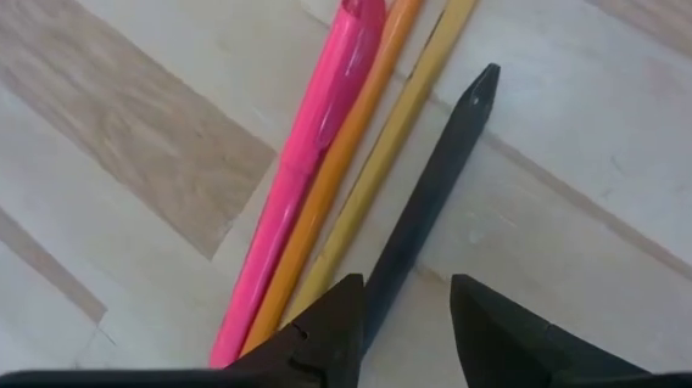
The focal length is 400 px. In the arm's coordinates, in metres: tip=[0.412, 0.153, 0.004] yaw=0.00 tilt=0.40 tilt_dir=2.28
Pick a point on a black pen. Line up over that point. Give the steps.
Black pen: pixel (420, 225)
Going straight down, the gripper lands at: (415, 277)
Error right in the image ≈ 0.002 m
Error up in the image ≈ 0.017 m
Image right, in the arm's axes = (cos(yaw), sin(yaw)) = (cos(0.00), sin(0.00)) = (1.000, 0.000)
Image up, in the arm's axes = (-sin(yaw), cos(yaw)) = (0.000, 1.000)
Move = error right × image right + error up × image up = 0.002 × (1.000, 0.000) + 0.017 × (0.000, 1.000) = (0.002, 0.017) m
Goal = tip + move = (0.412, 0.153) + (0.002, 0.017) = (0.414, 0.170) m
Length of the move = √(0.002² + 0.017²) = 0.017 m
Lined up already (within 0.02 m)? 0.017 < 0.02, so yes
